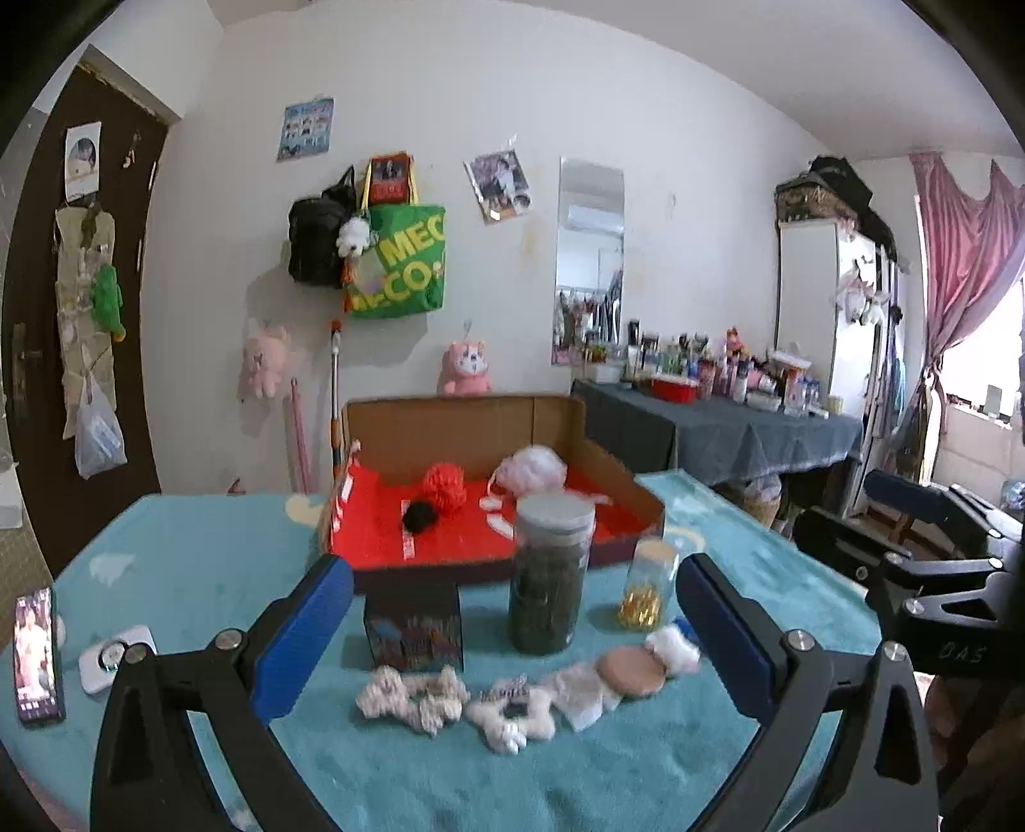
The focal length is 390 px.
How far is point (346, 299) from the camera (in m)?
1.100
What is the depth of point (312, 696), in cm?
21.6
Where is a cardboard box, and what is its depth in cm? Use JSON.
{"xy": [400, 434], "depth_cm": 55.8}
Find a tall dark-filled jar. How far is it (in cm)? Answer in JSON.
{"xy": [553, 524], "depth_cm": 25.1}
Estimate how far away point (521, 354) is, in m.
1.465
